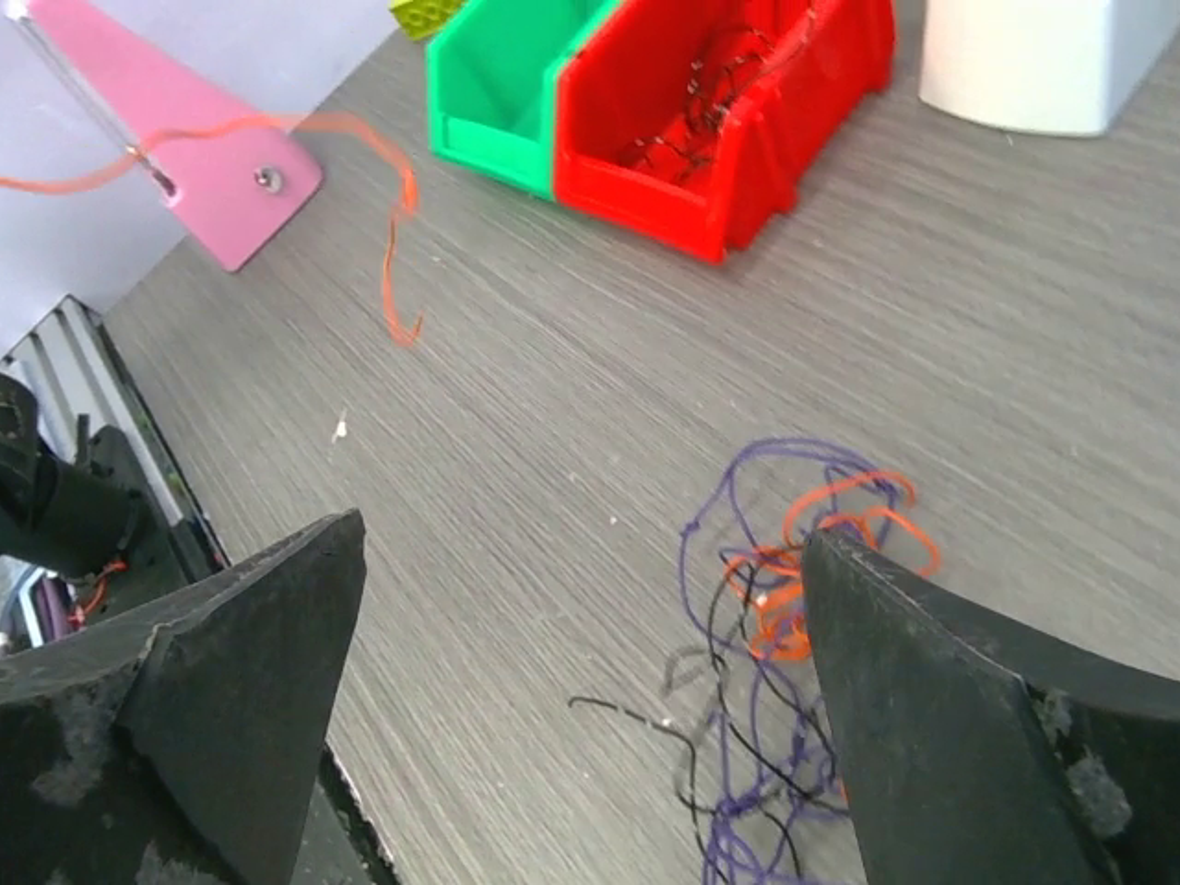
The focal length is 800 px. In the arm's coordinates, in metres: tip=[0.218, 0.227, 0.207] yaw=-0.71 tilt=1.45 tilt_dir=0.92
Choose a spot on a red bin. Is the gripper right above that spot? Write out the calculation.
Red bin: at (712, 87)
Where the gripper would land: (789, 740)
Error right in the picture ≈ 0.005 m (as if seen from straight overhead; perspective puts the point's pixel left of the landing spot)
Error up in the picture ≈ 0.366 m
Picture right, in the arm's axes = (cos(yaw), sin(yaw)) = (cos(-0.71), sin(-0.71)) = (0.758, -0.652)
Picture up, in the arm's axes = (-sin(yaw), cos(yaw)) = (0.652, 0.758)
Move = error right × picture right + error up × picture up = 0.005 × (0.758, -0.652) + 0.366 × (0.652, 0.758) = (0.242, 0.274) m
New position = tip + move = (0.218, 0.227) + (0.242, 0.274) = (0.460, 0.501) m
Distance to move = √(0.242² + 0.274²) = 0.366 m
Lined up (within 0.02 m)? 0.366 ≥ 0.02, so no
